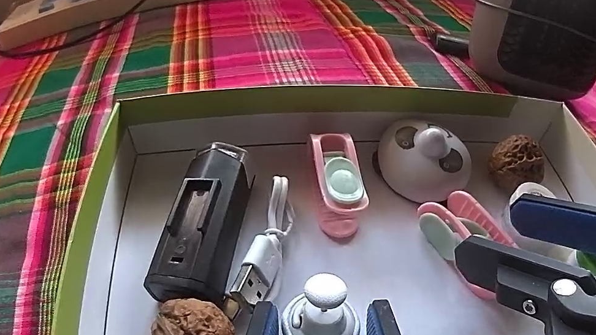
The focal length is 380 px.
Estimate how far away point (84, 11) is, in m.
0.265
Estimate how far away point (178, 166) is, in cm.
17.1
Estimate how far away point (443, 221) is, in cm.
14.7
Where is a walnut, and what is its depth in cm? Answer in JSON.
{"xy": [190, 329], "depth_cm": 10.4}
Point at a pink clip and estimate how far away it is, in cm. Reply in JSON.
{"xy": [336, 215], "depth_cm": 15.3}
